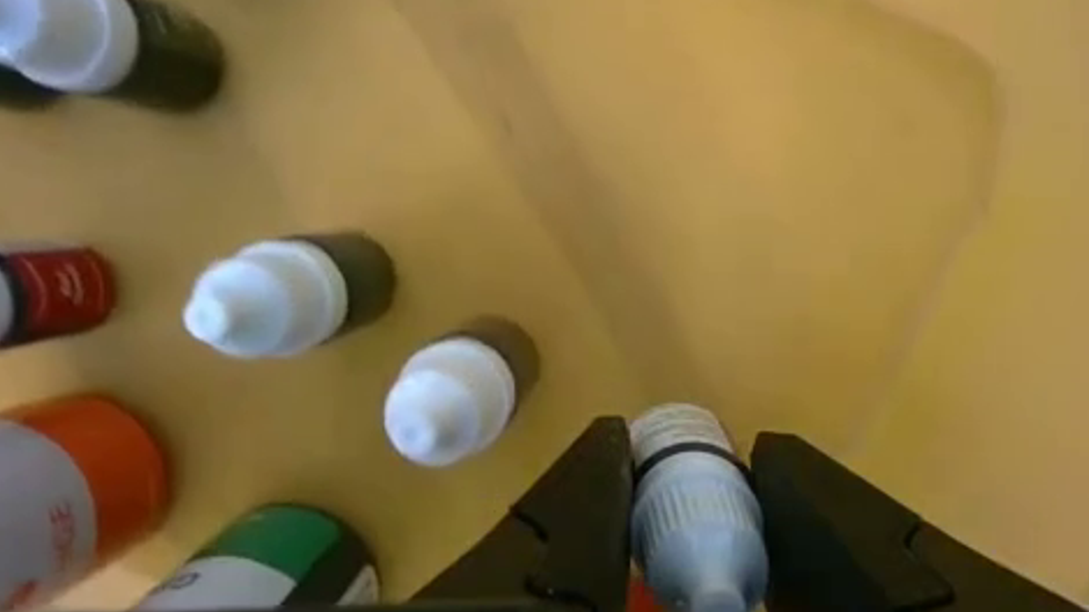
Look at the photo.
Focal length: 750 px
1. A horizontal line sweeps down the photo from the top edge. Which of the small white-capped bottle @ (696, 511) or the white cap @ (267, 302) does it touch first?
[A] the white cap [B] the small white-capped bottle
A
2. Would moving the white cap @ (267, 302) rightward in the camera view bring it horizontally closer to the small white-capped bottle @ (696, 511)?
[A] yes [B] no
A
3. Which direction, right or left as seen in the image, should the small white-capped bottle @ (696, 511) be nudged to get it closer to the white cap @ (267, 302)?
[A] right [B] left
B
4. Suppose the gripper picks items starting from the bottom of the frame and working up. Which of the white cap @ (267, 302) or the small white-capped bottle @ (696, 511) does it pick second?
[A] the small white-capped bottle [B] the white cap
B
